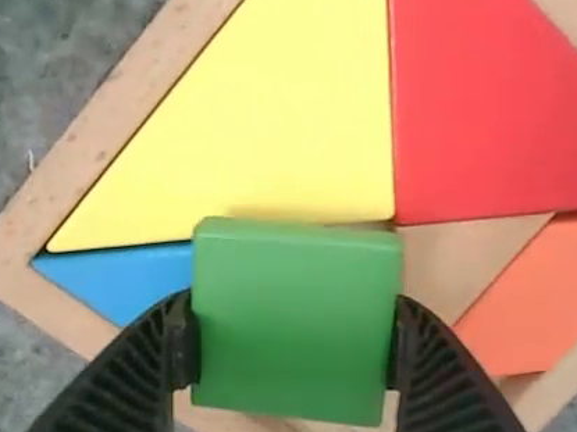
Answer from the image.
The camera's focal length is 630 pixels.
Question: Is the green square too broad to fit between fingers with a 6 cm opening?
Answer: No

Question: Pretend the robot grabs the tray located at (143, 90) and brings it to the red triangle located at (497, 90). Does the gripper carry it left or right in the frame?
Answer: right

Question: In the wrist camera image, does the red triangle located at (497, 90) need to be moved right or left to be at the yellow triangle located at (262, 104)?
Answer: left

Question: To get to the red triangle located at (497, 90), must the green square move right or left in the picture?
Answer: right

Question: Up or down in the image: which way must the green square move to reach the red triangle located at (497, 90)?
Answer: up

